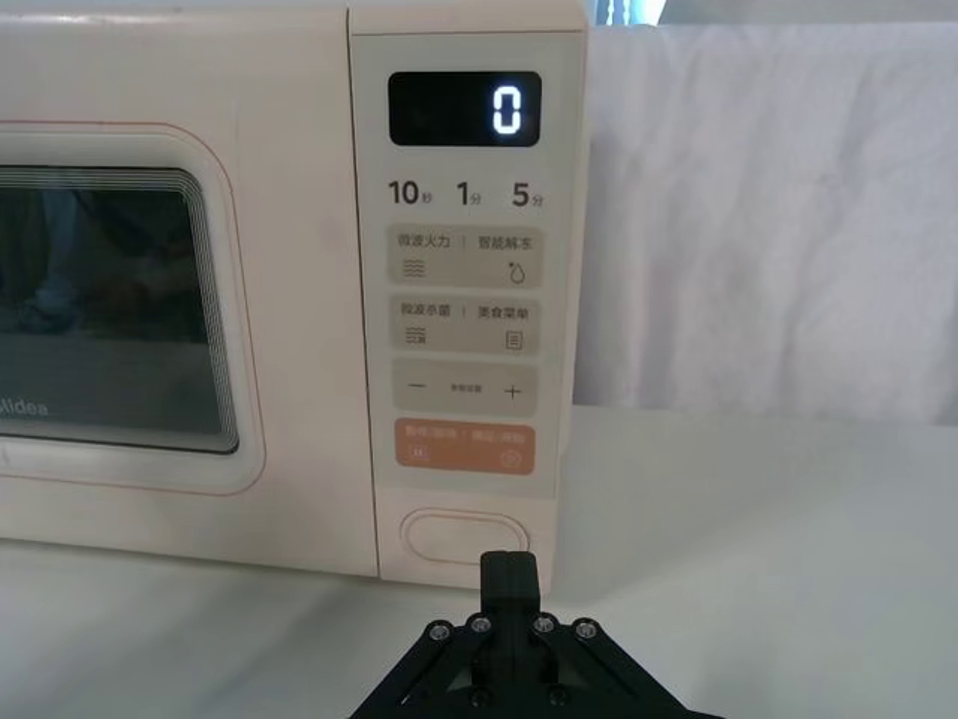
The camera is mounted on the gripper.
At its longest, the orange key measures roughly 5.9 centimeters.
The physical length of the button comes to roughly 5.8 centimeters.
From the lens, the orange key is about 25.1 centimeters away.
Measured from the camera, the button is 26.8 centimeters away.
